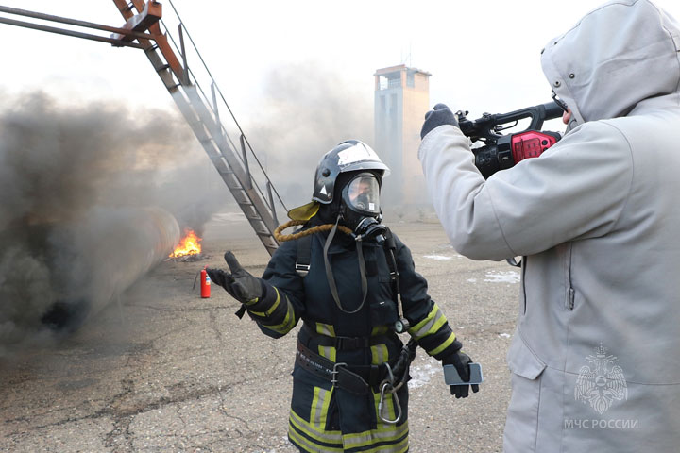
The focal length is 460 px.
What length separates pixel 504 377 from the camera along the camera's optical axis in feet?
14.5

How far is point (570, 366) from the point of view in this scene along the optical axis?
114 cm

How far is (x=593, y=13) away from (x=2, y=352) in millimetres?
5659

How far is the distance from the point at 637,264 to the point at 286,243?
1.68 m

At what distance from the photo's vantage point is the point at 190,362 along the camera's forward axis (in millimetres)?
4805

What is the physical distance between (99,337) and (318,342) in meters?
4.48

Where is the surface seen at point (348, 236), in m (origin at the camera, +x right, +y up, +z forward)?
(0.04, -0.05, 2.45)

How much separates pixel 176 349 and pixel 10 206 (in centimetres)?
236

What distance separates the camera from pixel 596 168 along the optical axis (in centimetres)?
104

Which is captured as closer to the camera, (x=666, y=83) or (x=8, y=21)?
(x=666, y=83)

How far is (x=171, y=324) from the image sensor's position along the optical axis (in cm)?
621

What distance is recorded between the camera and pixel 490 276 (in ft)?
30.0

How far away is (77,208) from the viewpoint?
5945 mm

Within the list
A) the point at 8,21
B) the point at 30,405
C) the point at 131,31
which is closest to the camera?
the point at 30,405

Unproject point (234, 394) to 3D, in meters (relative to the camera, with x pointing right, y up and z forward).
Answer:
(-0.93, -1.49, 4.04)

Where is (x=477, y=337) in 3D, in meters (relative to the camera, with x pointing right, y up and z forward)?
(1.67, -1.35, 5.54)

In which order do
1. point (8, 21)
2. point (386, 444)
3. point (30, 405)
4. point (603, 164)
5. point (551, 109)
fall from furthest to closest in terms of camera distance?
1. point (8, 21)
2. point (30, 405)
3. point (386, 444)
4. point (551, 109)
5. point (603, 164)

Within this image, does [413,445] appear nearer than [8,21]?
Yes

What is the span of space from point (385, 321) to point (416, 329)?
212mm

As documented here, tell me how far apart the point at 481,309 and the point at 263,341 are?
3.31 metres

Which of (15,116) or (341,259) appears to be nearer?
(341,259)

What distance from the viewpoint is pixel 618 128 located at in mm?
1055

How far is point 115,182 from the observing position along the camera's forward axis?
7.14 meters
